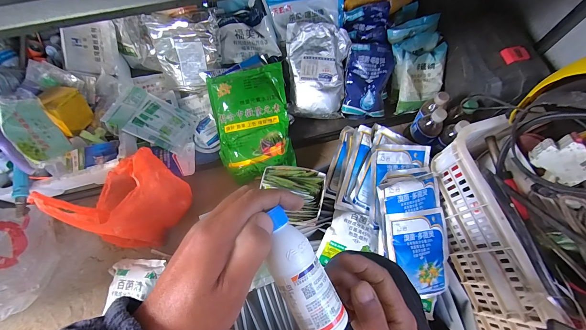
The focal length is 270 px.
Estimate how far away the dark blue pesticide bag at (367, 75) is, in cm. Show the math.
Opposite edges: (372, 43), (364, 116)
True span ~ 21.6 cm
Apparent span = sqrt((372 - 364)**2 + (116 - 43)**2) = 73 px
Depth = focal length * true span / apparent span = 270 * 21.6 / 73 = 79.9 cm
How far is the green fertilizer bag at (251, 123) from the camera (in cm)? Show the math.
Opposite edges: (240, 71), (260, 177)
True span ~ 31.1 cm
Apparent span = sqrt((260 - 240)**2 + (177 - 71)**2) = 108 px
Depth = focal length * true span / apparent span = 270 * 31.1 / 108 = 77.8 cm
